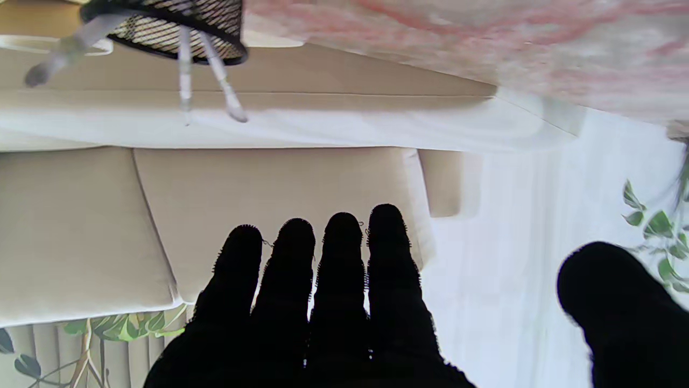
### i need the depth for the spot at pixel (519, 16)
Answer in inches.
Roughly 11.5 in from the viewpoint.

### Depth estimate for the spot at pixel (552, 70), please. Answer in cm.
I'd say 42.8 cm.

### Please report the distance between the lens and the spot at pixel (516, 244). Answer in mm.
Close to 627 mm.

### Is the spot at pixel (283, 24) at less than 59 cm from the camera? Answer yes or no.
Yes

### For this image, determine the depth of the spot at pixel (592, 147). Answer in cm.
Roughly 66.3 cm from the viewpoint.

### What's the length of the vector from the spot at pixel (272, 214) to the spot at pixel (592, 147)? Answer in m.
About 0.729 m apart.

